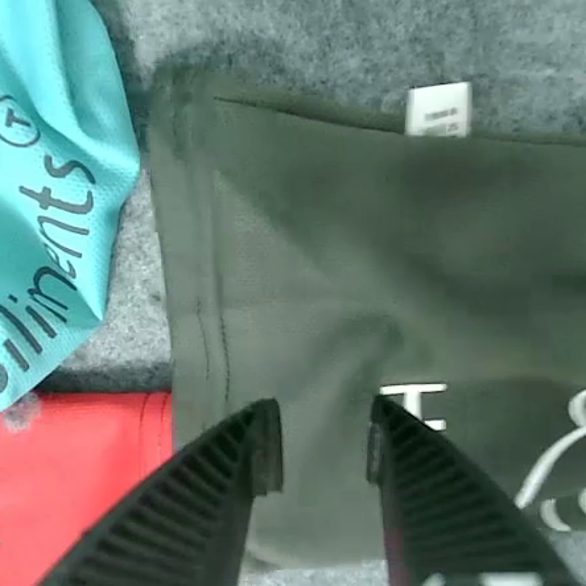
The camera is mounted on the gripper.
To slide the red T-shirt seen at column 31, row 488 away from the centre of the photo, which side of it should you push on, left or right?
Right.
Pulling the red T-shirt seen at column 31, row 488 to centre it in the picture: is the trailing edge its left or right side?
Left.
